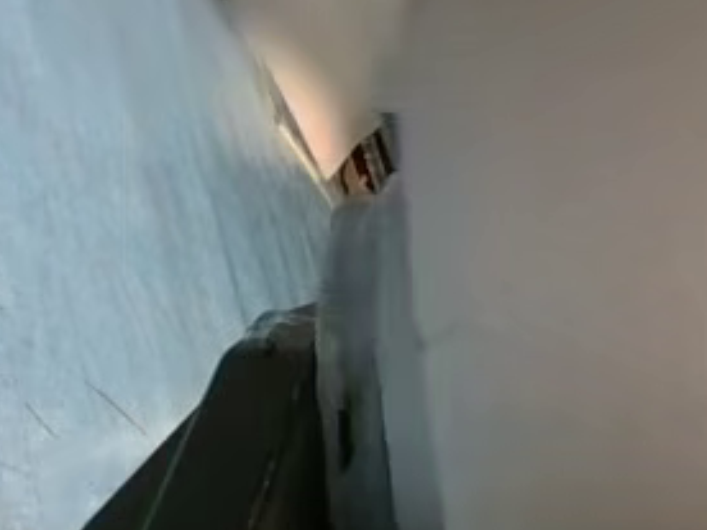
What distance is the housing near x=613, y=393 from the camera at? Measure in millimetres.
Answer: 63 mm.
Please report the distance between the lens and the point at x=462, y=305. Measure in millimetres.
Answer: 66 mm.
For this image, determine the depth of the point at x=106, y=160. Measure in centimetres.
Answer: 38.7 cm.
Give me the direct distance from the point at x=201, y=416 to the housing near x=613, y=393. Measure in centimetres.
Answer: 3.1 cm.
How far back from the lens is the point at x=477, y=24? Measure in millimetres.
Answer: 78 mm.
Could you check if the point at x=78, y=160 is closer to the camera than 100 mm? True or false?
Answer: False.
